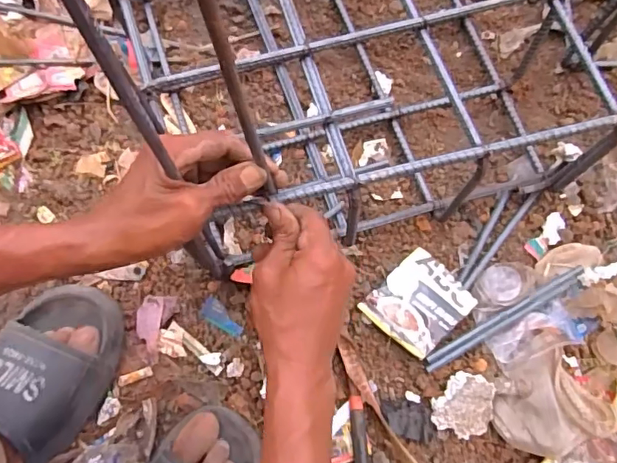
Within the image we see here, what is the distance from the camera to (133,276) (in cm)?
56.8

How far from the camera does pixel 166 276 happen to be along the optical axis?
22.52 inches

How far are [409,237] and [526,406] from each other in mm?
204

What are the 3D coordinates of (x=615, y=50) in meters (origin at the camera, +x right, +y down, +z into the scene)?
(0.364, -0.215, 0.624)

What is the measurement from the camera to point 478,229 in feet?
1.907

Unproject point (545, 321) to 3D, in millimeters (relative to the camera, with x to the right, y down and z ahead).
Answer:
(247, 93, 547)

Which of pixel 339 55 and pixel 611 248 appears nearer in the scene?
pixel 611 248

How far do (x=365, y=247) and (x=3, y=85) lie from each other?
0.461 m

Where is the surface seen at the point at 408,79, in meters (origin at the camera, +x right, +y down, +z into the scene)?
(0.123, -0.187, 0.652)

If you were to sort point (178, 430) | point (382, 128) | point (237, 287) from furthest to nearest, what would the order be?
point (382, 128) → point (237, 287) → point (178, 430)

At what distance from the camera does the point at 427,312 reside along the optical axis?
53.8 cm

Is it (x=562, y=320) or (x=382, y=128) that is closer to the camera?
(x=562, y=320)

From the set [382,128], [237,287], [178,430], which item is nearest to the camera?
[178,430]

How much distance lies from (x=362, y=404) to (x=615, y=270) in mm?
299

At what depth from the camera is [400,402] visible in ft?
1.728

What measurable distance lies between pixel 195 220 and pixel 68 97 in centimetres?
38.3

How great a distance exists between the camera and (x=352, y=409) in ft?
1.684

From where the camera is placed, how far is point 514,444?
19.82 inches

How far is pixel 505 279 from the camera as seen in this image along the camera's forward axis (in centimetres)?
56.1

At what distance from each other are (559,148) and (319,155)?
280 millimetres

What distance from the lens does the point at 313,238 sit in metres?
0.380

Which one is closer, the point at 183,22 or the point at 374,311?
the point at 374,311

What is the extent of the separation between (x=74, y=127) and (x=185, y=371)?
32.0cm
